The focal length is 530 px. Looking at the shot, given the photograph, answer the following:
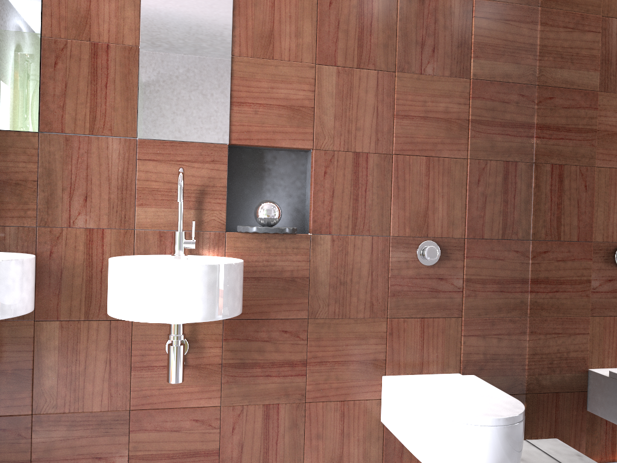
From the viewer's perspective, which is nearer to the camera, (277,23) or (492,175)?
(277,23)

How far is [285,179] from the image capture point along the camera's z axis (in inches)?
82.7

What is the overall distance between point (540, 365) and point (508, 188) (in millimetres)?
712

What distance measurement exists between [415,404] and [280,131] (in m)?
1.07

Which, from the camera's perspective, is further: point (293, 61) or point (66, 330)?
point (293, 61)

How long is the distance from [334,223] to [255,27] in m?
0.77

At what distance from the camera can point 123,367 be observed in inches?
73.6

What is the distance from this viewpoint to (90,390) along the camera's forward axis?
185 cm

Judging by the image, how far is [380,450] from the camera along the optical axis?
2084 mm

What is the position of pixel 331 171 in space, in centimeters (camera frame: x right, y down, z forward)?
(9, -23, 202)

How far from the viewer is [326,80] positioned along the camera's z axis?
2008 millimetres

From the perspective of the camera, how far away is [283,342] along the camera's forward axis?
1.99 m

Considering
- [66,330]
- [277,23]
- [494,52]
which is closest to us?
[66,330]

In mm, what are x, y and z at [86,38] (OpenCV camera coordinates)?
(-757, -657, 1823)

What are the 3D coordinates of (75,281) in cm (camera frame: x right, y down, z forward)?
(-80, 17, 183)

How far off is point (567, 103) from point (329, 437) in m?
1.55

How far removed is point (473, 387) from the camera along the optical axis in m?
1.87

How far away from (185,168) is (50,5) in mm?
696

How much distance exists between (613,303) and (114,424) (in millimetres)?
1745

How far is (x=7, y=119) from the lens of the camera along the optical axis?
1769 millimetres

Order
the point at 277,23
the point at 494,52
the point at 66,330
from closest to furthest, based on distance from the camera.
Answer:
the point at 66,330, the point at 277,23, the point at 494,52

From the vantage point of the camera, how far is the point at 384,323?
6.82 ft

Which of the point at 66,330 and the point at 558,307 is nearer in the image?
the point at 66,330
